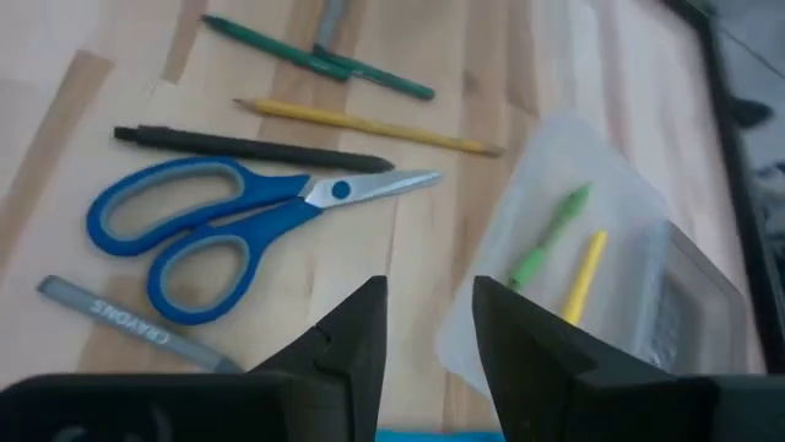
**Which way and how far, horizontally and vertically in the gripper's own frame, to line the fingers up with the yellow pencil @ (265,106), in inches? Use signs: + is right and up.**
[-3.2, 1.5]

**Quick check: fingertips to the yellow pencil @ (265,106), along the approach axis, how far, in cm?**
13.4

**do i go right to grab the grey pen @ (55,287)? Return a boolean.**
false

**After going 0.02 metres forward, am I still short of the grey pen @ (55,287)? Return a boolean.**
true

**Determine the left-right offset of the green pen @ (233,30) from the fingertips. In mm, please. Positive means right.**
-102

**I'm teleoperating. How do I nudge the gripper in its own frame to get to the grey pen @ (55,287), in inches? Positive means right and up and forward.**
[-5.7, -0.9, 1.6]

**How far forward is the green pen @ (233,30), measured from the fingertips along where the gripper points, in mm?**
153

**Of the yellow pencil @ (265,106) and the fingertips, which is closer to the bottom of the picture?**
the fingertips

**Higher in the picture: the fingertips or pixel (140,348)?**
the fingertips

